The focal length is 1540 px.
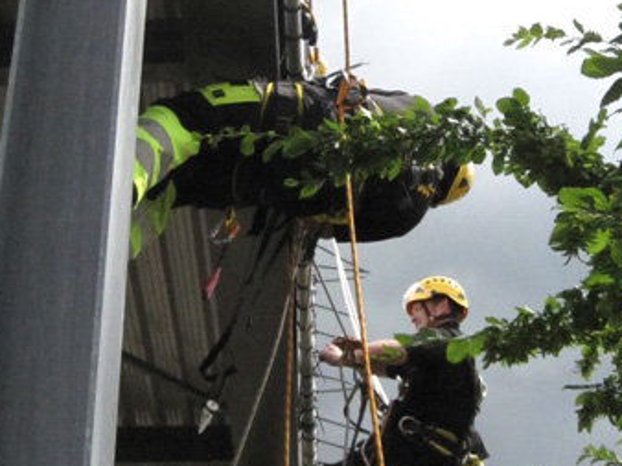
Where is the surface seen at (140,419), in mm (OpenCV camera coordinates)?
(-1143, 1247, 10279)

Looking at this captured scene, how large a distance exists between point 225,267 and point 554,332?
4.06 metres

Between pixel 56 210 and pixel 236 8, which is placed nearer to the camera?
pixel 56 210

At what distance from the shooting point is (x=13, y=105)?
10.1ft

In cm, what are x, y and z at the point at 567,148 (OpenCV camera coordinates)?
(61, -20, 368)

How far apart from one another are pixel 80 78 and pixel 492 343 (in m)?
1.27

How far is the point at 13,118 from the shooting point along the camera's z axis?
307 cm

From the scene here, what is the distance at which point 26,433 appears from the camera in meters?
2.68

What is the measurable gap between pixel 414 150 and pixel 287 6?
261cm

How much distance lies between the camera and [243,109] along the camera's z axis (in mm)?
6227

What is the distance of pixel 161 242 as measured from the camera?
9.16m

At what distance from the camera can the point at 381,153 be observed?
4.45m

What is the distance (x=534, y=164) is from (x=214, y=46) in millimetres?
3309

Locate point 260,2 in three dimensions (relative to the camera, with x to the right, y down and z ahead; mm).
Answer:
(-216, -982, 6604)

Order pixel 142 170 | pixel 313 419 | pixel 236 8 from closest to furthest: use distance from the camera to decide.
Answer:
pixel 142 170 → pixel 236 8 → pixel 313 419

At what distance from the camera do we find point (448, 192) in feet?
23.7

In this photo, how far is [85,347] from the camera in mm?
2766

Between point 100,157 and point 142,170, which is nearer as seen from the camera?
point 100,157

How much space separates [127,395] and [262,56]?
3.98 metres

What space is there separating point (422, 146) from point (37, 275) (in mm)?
1690

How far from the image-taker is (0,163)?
3006mm

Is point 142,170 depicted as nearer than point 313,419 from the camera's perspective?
Yes

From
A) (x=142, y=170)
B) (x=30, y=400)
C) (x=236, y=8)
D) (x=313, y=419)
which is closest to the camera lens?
(x=30, y=400)
